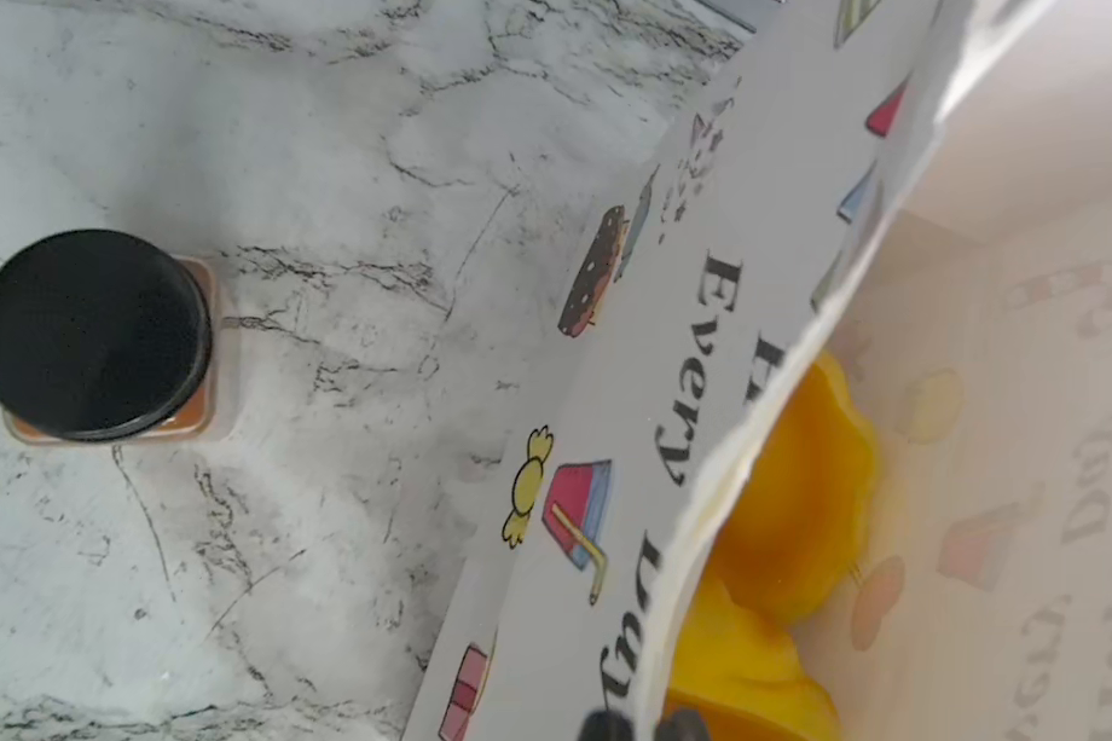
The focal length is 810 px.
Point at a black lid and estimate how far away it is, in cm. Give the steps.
Location: (90, 322)
Edges: (92, 230), (92, 440)
Span in pixels = 440 - 230 = 210 px
Physical span ≈ 4.2 cm
Distance = focal length × physical span / span in pixels = 810 × 4.2 / 210 = 16.2 cm
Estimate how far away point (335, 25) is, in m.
0.307
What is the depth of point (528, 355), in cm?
31.4
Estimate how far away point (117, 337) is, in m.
0.173
